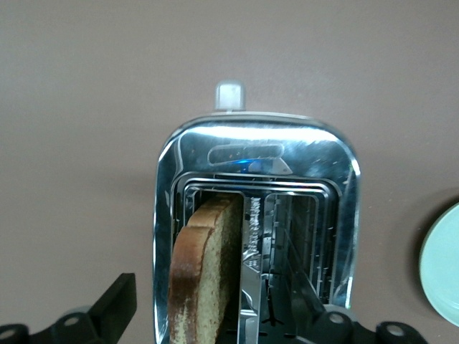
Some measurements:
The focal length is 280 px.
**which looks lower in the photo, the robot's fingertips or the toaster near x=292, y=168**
the robot's fingertips

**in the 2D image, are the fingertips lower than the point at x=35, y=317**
no

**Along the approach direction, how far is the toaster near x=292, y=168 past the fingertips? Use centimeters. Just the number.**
3.4

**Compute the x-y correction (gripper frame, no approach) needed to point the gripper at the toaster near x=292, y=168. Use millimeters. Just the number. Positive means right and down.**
[52, -64]

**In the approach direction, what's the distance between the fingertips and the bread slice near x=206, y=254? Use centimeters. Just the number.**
1.1

